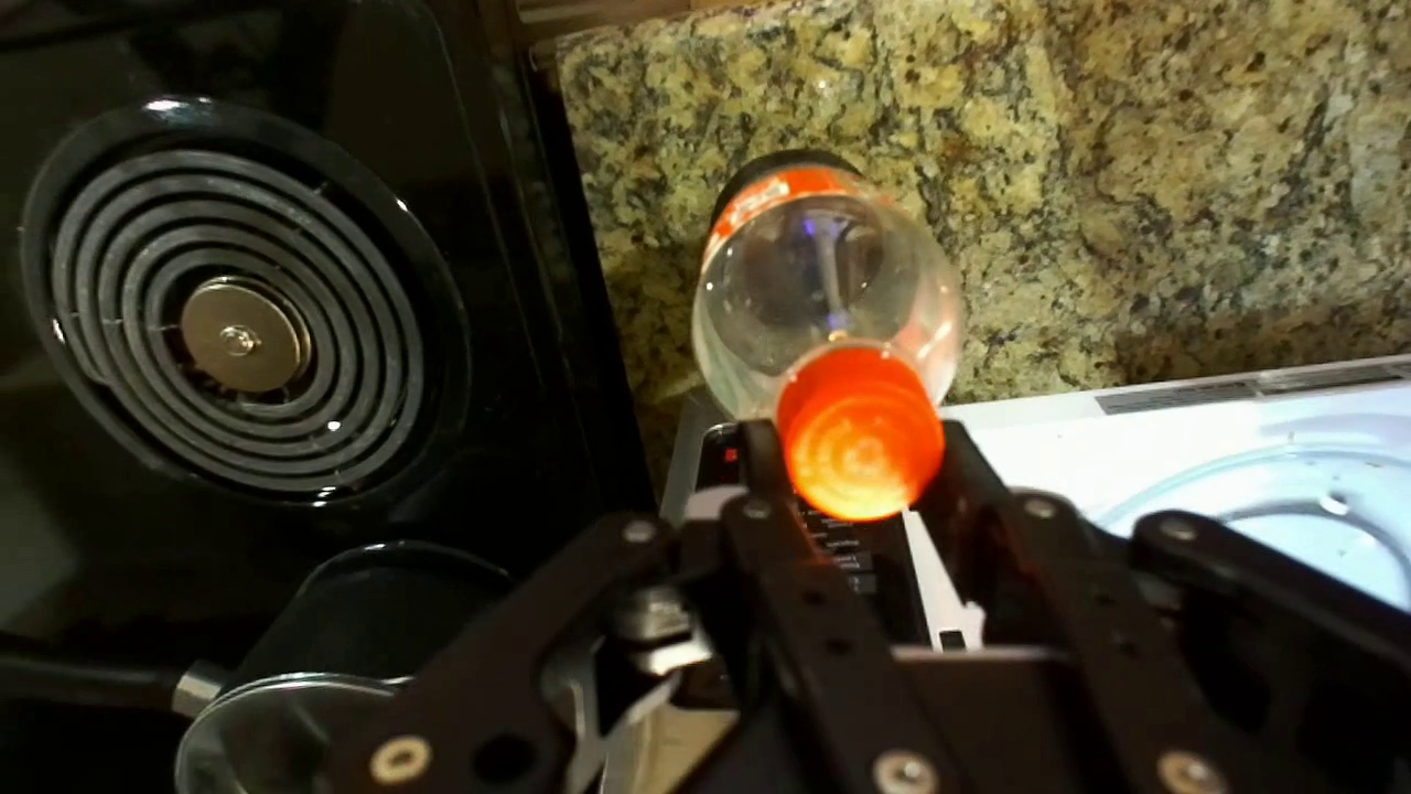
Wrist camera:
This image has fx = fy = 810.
Output the position of the bottle relative to the camera: x, y, z in mm, axes x right, y down, z forward.
Answer: (26, -20, 179)
